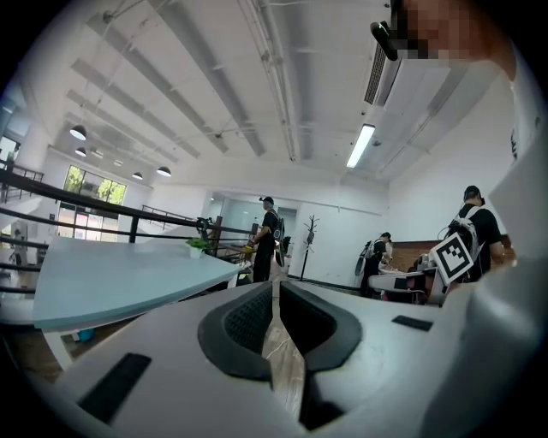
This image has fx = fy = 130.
Who is nearer to the camera, the spot at [298, 200] or the spot at [228, 208]?
=> The spot at [298, 200].
The spot at [348, 171] further away than the spot at [184, 163]?
=> No.
Can you tell if the spot at [332, 274] is more than 7.3 meters away from the camera?
=> No.
How far is the spot at [373, 158] located from the spot at [348, 171]?
=> 0.85 meters.
At what distance from the camera does the spot at [314, 250] appear?
=> 3.33 meters.
